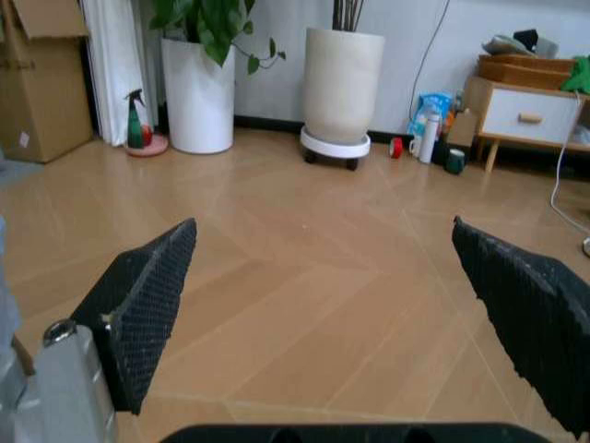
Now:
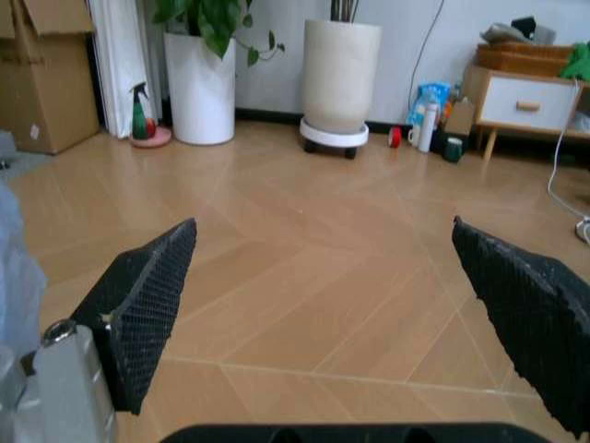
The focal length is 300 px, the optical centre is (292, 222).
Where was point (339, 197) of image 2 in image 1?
[343, 210]
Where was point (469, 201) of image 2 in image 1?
[474, 216]
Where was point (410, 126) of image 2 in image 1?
[411, 137]
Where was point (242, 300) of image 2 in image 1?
[247, 326]
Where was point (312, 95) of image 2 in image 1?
[314, 105]
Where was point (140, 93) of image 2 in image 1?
[136, 100]
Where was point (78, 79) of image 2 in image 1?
[71, 85]
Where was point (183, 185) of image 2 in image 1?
[181, 198]
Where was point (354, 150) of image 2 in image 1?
[355, 162]
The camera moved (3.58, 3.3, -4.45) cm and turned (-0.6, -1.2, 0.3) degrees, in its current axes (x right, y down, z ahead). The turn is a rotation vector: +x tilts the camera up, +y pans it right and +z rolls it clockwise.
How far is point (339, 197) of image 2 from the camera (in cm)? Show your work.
In image 1: (343, 210)
Lens distortion: small
Corrected for the turn = (343, 210) rotated by (0.6, 1.2, -0.3) degrees = (349, 207)
Shift in x = 349 - 339 = 10 px
Pixels from centre = 349 - 292 = 57 px
Depth = (focal length × move right - pixels from centre × move ahead) / shift = (300 × 3.58 - 57 × (-4.45)) / 10 = (1074 - (-253.65)) / 10 = 1327.65 / 10 = 132.8 cm
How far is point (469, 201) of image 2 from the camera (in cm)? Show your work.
In image 1: (474, 216)
Lens distortion: small
Corrected for the turn = (474, 216) rotated by (0.6, 1.2, -0.3) degrees = (483, 212)
Shift in x = 483 - 469 = 14 px
Pixels from centre = 483 - 292 = 191 px
Depth = (focal length × move right - pixels from centre × move ahead) / shift = (300 × 3.58 - 191 × (-4.45)) / 14 = (1074 - (-849.95)) / 14 = 1923.95 / 14 = 137.4 cm
